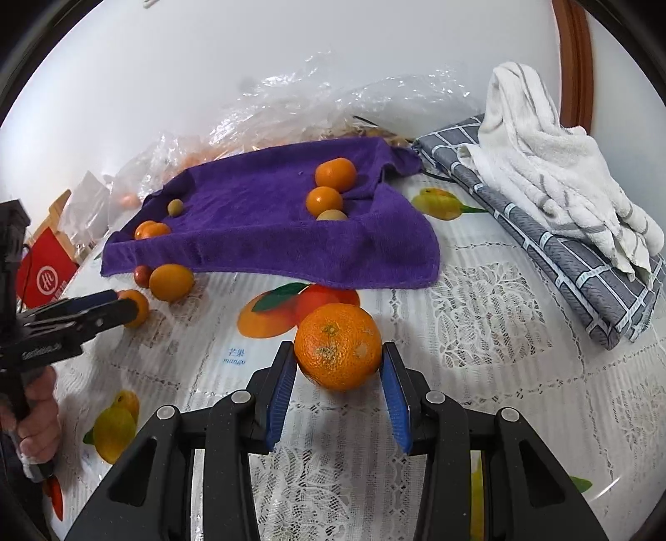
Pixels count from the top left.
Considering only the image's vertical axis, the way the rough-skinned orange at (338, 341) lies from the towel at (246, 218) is down.
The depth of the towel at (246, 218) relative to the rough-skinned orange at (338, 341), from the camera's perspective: farther.
